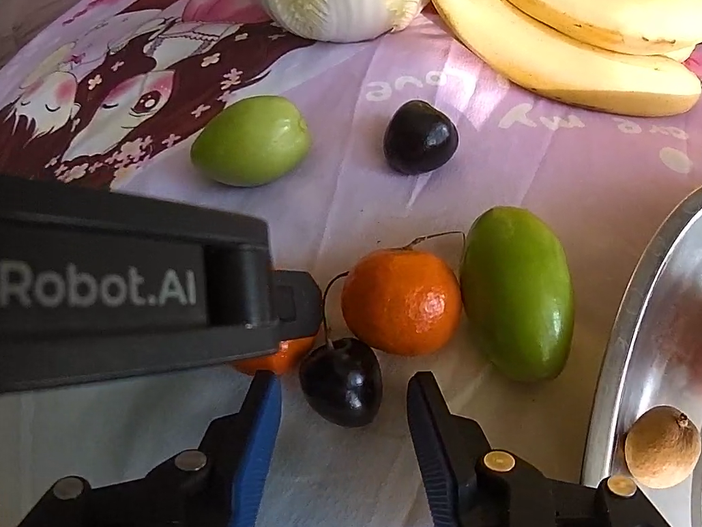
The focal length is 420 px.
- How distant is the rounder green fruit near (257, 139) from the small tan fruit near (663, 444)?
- 18.0 centimetres
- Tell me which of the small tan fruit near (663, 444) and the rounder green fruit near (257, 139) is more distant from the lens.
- the rounder green fruit
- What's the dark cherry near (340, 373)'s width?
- 2.4 centimetres
